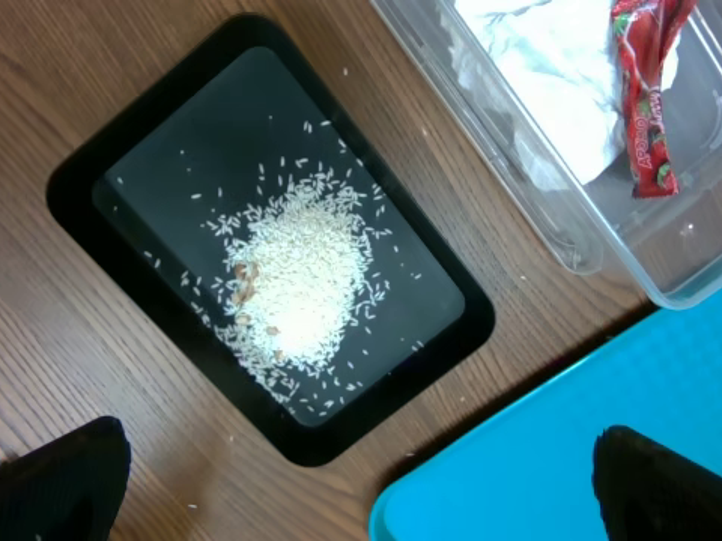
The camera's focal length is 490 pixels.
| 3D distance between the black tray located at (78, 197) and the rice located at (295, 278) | 16.3 cm |
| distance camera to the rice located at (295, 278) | 36.9 cm |
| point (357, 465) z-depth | 40.5 cm |
